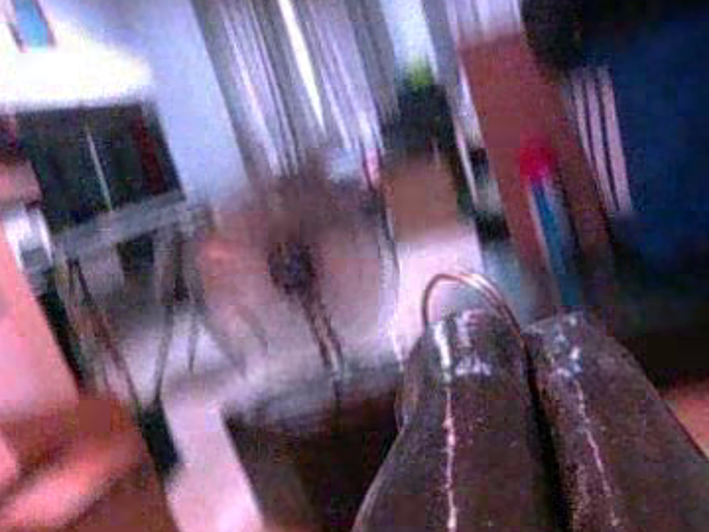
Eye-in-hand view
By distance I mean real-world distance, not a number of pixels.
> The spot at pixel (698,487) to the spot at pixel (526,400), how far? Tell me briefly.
Roughly 0.019 meters.
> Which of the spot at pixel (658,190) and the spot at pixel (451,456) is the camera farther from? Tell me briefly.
My answer is the spot at pixel (658,190).
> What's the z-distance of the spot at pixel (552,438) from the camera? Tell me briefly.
Close to 0.070 meters.
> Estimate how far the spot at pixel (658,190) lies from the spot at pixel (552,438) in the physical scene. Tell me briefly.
I'd say 0.946 meters.
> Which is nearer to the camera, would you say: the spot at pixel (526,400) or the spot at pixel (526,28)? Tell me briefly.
The spot at pixel (526,400) is in front.
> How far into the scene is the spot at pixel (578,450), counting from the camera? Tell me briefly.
It's 0.066 meters away.
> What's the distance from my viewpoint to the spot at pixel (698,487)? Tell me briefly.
The camera is 0.061 meters from the spot at pixel (698,487).
